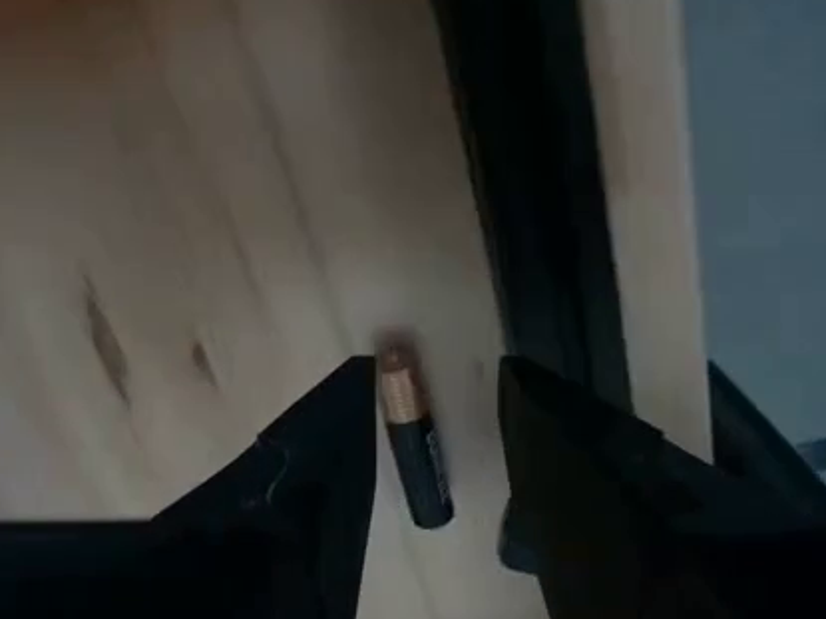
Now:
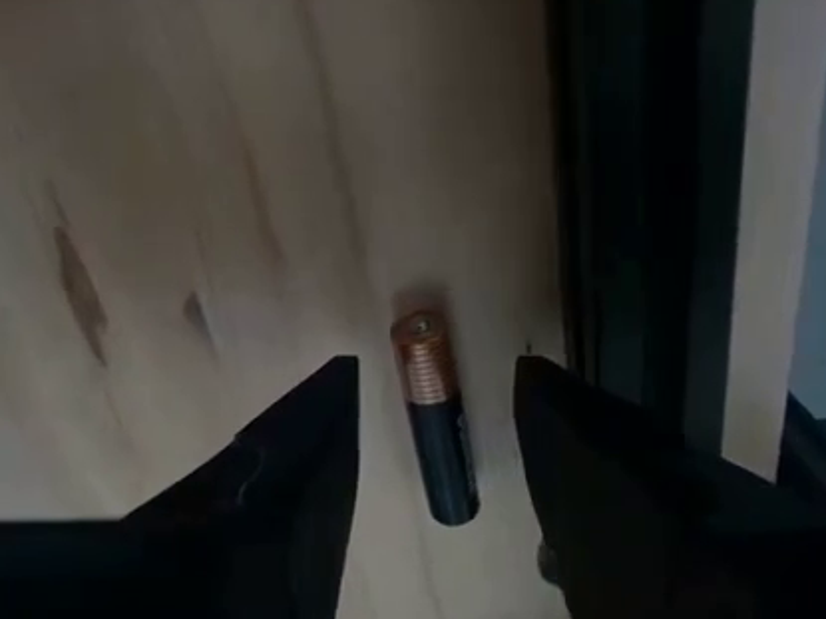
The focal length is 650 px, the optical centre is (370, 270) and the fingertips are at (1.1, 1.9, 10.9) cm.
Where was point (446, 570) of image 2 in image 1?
[429, 569]
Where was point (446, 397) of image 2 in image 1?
[419, 416]
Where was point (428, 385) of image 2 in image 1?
[402, 407]
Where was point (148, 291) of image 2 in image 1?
[161, 338]
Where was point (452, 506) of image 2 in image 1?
[428, 512]
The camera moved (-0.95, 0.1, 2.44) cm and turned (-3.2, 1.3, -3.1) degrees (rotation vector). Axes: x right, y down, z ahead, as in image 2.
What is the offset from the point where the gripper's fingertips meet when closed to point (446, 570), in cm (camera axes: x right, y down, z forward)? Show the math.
Same point in image 1: (429, 569)
Lens distortion: small
With the camera's turn undone = (429, 569) rotated by (3.2, -1.3, 3.1) degrees = (398, 528)
Disparity in x = 398 - 446 = -48 px
Pixels from centre = 398 - 370 = 28 px
Depth = (focal length * move right - pixels from centre * move ahead) / disparity = (650 * (-0.95) - 28 * 2.44) / (-48) = (-617.5 - 68.32) / (-48) = -685.82 / (-48) = 14.3 cm
Right of the camera = (x - centre x) * depth / focal length = (446 - 370) * 14.3 / 650 = 1.7 cm
Down from the camera = (y - centre y) * depth / focal length = (570 - 270) * 14.3 / 650 = 6.6 cm
Offset = (right, down, depth) - fingertips = (1.7, 6.6, 14.3) - (1.1, 1.9, 10.9) = (0.6, 4.7, 3.4) cm
Between the fingers? no
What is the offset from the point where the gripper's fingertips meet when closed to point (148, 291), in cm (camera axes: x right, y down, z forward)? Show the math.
Same point in image 1: (161, 338)
Lens distortion: small
With the camera's turn undone = (161, 338) rotated by (3.2, -1.3, 3.1) degrees = (143, 290)
Disparity in x = 143 - 148 = -5 px, too small to triangulate
Estimated depth ~ 11.3 cm
Right of the camera = (x - centre x) * depth / focal length = (148 - 370) * 11.3 / 650 = -3.9 cm
Down from the camera = (y - centre y) * depth / focal length = (291 - 270) * 11.3 / 650 = 0.4 cm
Offset = (right, down, depth) - fingertips = (-3.9, 0.4, 11.3) - (1.1, 1.9, 10.9) = (-5.0, -1.5, 0.4) cm
Between the fingers? maybe
